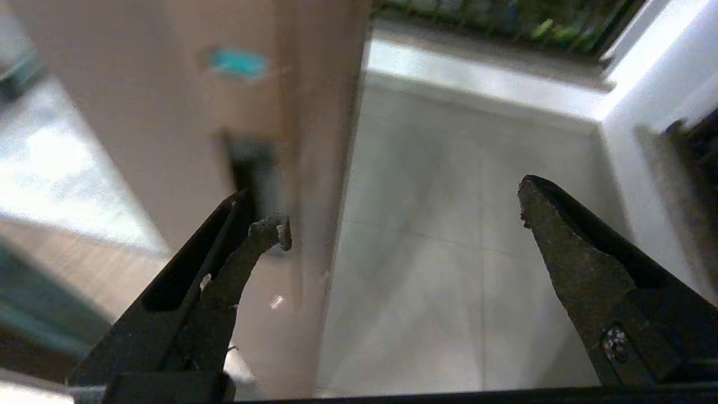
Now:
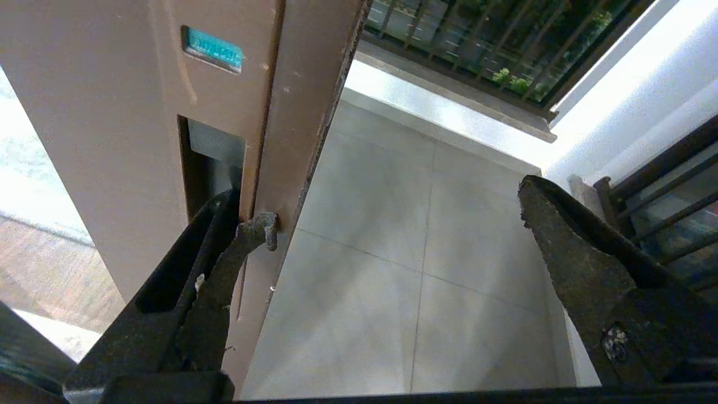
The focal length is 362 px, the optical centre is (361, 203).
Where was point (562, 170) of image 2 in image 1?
[624, 121]
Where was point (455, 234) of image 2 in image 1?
[513, 200]
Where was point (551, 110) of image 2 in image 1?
[604, 57]
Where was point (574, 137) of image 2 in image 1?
[634, 83]
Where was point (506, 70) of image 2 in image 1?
[549, 21]
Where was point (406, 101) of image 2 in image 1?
[442, 74]
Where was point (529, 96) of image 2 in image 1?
[577, 46]
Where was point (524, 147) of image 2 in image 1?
[577, 102]
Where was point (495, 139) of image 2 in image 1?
[544, 99]
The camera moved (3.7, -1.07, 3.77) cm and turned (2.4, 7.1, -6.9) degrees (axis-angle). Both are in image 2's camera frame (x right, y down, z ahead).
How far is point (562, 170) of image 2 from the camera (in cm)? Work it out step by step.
In image 1: (624, 121)
Lens distortion: small
With the camera's turn undone = (624, 121) rotated by (-2.4, -7.1, 6.9) degrees = (566, 169)
Disparity in x = 566 − 562 = 4 px, too small to triangulate
Depth by eye ≈ 160.5 cm
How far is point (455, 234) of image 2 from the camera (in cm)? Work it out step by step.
In image 1: (513, 200)
Lens distortion: small
With the camera's turn undone = (513, 200) rotated by (-2.4, -7.1, 6.9) degrees = (461, 230)
Disparity in x = 461 − 455 = 6 px, too small to triangulate
Depth by eye ≈ 140.5 cm
